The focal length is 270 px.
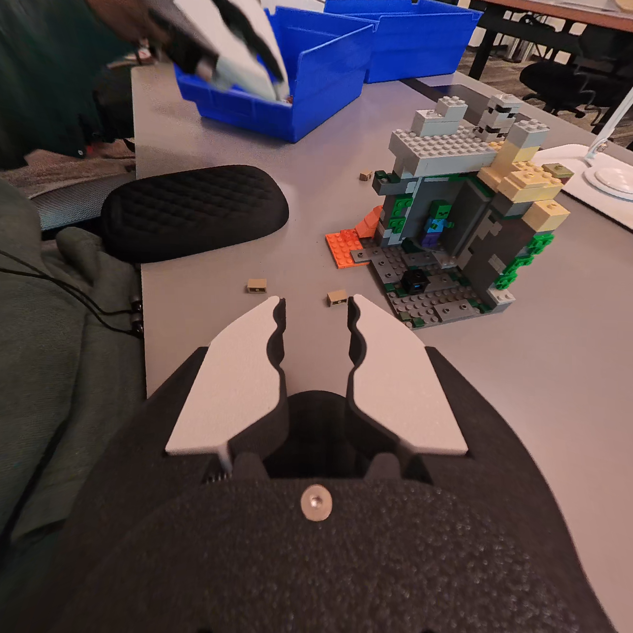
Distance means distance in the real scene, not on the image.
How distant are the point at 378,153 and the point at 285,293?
11.93 inches

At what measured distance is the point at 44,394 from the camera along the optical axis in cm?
13.1

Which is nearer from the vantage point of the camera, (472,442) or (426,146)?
(472,442)

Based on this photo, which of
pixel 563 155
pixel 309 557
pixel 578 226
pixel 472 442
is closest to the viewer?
pixel 309 557

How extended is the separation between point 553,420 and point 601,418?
3.5 cm

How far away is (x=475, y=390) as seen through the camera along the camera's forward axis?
0.253 feet

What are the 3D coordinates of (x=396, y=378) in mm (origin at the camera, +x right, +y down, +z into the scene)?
(24, 19, 81)

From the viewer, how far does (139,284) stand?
24.8 centimetres

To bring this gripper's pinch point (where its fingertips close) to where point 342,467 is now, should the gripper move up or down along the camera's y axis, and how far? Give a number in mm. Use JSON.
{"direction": "down", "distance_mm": 90}

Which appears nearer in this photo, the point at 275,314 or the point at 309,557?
the point at 309,557

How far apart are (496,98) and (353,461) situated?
264mm

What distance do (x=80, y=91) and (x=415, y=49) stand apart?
64.4 centimetres

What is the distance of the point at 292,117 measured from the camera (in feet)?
1.188

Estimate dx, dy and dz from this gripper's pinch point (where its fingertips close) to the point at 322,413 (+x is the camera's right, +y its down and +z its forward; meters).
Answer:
(0.003, 0.067, 0.016)

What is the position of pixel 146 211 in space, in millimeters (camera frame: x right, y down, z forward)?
(-168, -103, 262)

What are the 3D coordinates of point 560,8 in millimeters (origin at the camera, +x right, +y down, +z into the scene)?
(1143, -1441, 1243)

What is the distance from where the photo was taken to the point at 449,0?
2.232 m

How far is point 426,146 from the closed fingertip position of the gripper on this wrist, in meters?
0.148

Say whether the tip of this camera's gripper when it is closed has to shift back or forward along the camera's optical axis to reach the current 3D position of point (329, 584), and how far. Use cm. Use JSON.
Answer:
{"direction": "back", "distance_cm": 10.4}

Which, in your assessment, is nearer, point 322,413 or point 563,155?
point 322,413

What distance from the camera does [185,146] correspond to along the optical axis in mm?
385

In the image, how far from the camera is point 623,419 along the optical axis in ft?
0.606

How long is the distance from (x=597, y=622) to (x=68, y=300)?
24.1cm

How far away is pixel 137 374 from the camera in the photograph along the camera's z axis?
187 mm

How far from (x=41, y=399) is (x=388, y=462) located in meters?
0.166

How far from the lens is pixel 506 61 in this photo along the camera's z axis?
357.1 cm

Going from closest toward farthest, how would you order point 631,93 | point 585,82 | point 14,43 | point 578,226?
1. point 14,43
2. point 578,226
3. point 631,93
4. point 585,82
